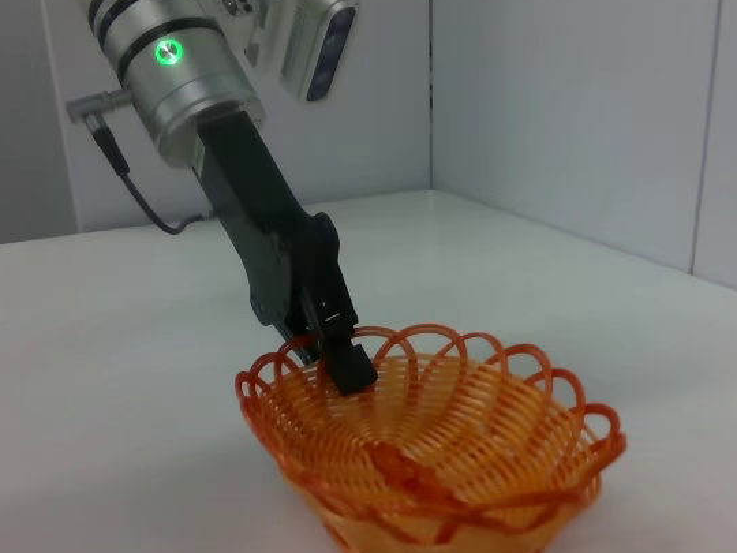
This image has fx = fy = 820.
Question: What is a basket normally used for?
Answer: Holding or carrying things

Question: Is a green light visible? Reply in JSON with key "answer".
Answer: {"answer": "yes"}

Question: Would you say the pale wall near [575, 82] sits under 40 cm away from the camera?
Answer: no

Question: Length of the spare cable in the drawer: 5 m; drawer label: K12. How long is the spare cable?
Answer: The spare cable is 5 m long.

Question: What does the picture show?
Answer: A robot arm with a black gripper is at the rim of an orange woven basket on a white surface.

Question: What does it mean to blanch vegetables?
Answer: Boil briefly, then cool in ice water

